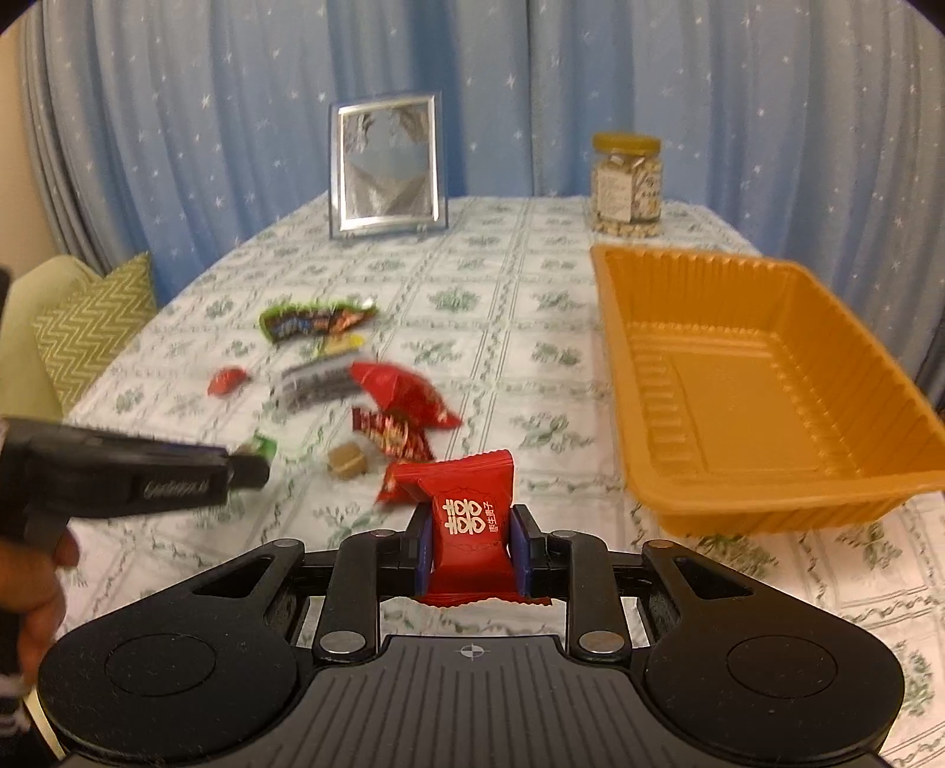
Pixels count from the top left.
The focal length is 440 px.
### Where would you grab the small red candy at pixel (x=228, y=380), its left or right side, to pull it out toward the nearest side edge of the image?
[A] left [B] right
[A] left

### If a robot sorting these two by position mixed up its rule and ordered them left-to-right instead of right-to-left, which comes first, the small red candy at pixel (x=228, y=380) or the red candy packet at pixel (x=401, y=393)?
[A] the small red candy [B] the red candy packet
[A] the small red candy

